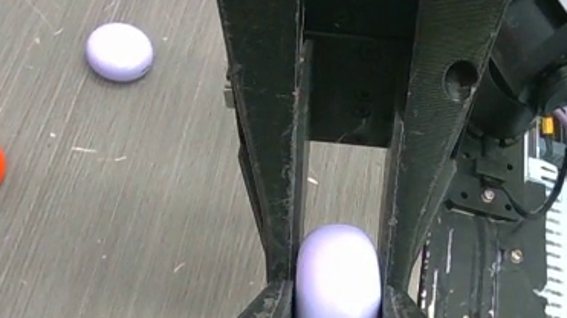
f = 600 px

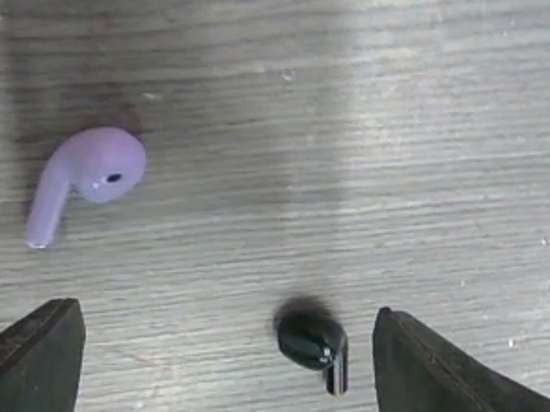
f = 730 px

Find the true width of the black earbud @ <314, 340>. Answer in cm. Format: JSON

{"answer_cm": 1.5}

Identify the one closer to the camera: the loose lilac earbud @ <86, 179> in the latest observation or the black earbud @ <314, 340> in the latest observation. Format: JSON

{"answer": "loose lilac earbud"}

